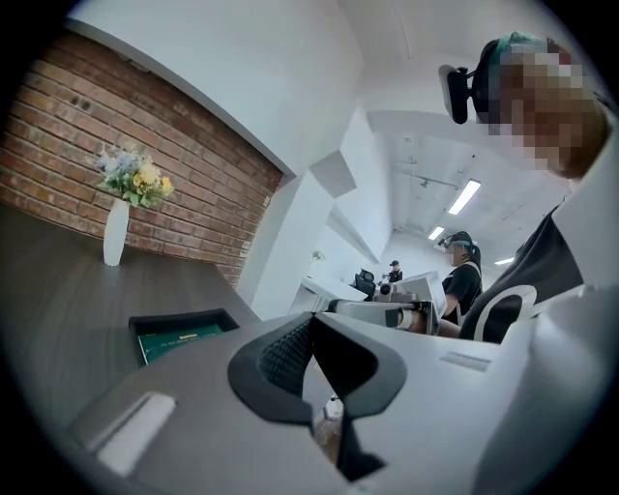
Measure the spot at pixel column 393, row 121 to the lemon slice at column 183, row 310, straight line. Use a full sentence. This photo doesn't show any lemon slice.
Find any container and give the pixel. column 183, row 318
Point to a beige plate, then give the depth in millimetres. I can't tell, because I don't see any beige plate.
